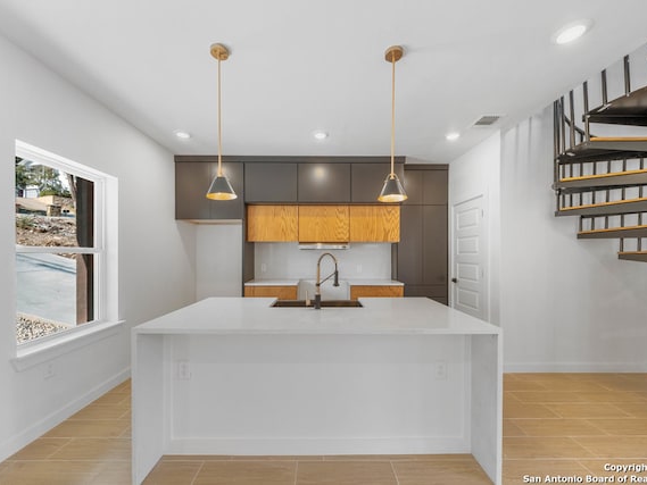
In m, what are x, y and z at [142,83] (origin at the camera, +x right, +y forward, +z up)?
(-1.36, 2.43, 1.20)

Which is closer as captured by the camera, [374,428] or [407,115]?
[374,428]

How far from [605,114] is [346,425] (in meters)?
3.02

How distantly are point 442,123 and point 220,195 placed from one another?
89.6 inches

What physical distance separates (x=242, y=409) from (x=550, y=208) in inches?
136

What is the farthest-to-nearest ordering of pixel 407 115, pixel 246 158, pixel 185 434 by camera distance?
1. pixel 246 158
2. pixel 407 115
3. pixel 185 434

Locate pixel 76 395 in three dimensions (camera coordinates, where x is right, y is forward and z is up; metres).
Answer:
(-1.93, 2.52, -1.20)

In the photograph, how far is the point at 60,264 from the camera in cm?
258

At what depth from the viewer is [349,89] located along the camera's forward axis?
2541mm

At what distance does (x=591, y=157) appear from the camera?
2.92m

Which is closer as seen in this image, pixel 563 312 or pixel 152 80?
pixel 152 80

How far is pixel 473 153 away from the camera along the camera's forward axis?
3.98 m

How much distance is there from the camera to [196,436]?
2.03 m

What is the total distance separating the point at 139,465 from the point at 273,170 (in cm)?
341

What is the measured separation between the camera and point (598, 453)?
2070 mm

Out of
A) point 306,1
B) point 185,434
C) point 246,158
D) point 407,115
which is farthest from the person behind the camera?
point 246,158

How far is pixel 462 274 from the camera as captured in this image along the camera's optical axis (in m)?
4.29

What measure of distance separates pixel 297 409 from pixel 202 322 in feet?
2.68

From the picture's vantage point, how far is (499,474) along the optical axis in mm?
1760

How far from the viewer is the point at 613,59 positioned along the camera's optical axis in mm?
2192

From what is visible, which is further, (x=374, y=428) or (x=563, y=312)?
(x=563, y=312)

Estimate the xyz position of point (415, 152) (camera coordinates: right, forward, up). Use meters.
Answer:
(1.17, 4.20, 1.15)

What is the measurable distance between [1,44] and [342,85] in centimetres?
214
